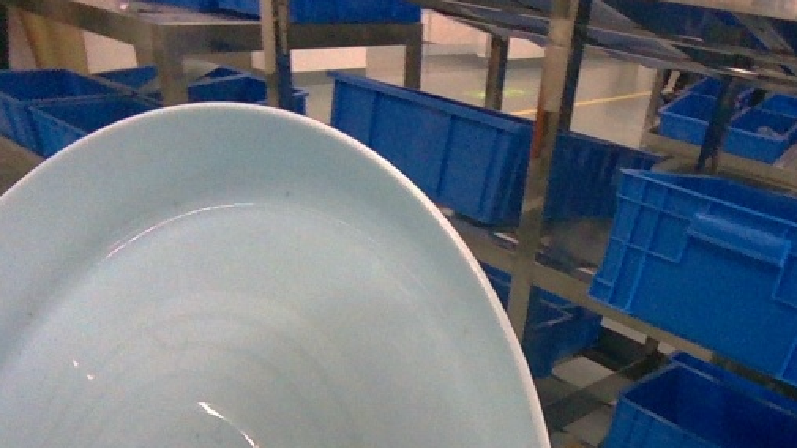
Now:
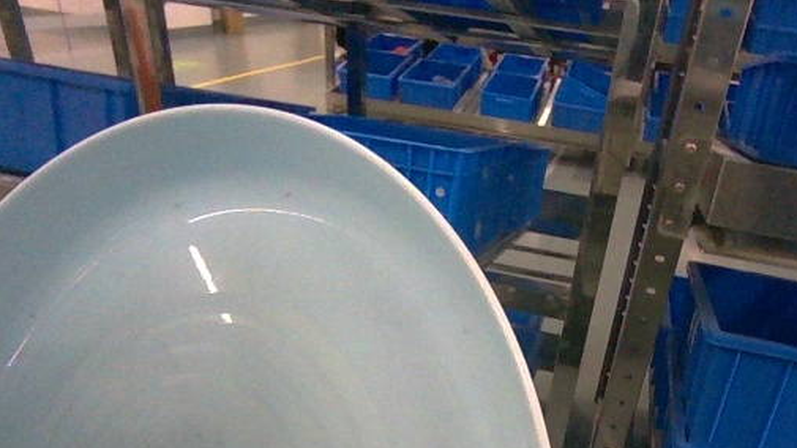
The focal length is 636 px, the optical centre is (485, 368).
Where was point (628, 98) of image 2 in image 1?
out of view
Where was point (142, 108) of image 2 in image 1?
[531, 151]
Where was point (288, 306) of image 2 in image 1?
moved
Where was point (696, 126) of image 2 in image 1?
out of view
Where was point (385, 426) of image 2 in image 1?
moved
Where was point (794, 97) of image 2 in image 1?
out of view
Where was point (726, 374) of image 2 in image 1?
out of view
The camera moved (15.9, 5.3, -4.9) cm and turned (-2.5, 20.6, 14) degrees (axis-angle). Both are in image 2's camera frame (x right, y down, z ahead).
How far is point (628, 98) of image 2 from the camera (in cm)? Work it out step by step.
In image 1: out of view, so can't triangulate
Depth ≈ 78.5 cm
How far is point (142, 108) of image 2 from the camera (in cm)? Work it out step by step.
In image 1: (531, 151)
Lens distortion: small
Corrected for the turn = (531, 151) rotated by (2.5, -20.6, -14) degrees = (235, 131)
Disparity in x = 235 - 142 = 93 px
Pixels from centre = 235 - 485 = -250 px
Depth = (focal length * move right - pixels from centre * move ahead) / disparity = (636 * 15.9 - (-250) * (-4.9)) / 93 = (10112.4 - 1225) / 93 = 8887.4 / 93 = 95.6 cm
